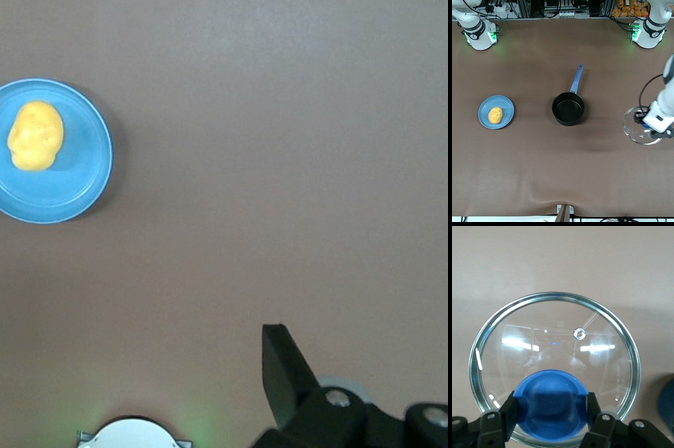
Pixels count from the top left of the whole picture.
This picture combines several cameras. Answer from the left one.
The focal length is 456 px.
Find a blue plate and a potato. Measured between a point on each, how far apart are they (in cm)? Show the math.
Blue plate: at (80, 185), depth ≈ 63.1 cm
Potato: at (36, 136), depth ≈ 57.6 cm
Gap across the image ≈ 7.9 cm
Depth gap = 63.1 − 57.6 = 5.5 cm
Total distance = √(gap across the image² + depth gap²) = √(7.9² + 5.5²) = 9.6 cm
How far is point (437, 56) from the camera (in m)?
0.585
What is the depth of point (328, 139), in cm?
61.2
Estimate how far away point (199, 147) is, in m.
0.621
